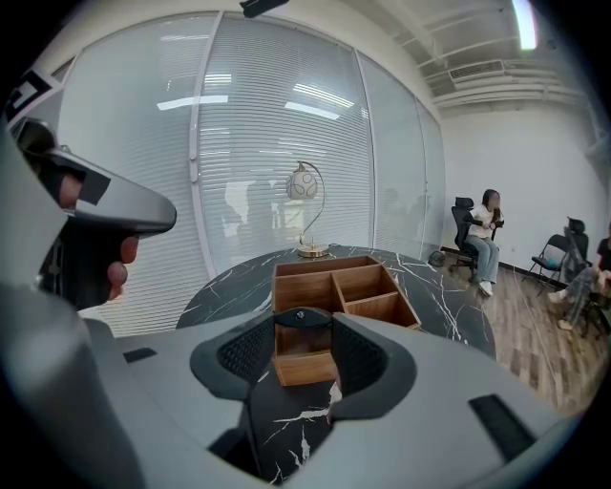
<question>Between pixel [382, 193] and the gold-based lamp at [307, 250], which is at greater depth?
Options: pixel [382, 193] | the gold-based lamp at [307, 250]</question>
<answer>pixel [382, 193]</answer>
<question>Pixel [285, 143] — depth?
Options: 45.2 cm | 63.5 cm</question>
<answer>63.5 cm</answer>
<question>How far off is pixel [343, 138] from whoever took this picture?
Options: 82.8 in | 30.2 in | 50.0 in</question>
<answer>30.2 in</answer>
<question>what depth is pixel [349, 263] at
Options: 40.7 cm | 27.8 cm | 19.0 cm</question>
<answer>27.8 cm</answer>
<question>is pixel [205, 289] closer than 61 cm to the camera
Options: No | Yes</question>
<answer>Yes</answer>
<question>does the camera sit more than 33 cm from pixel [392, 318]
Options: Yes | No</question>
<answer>No</answer>
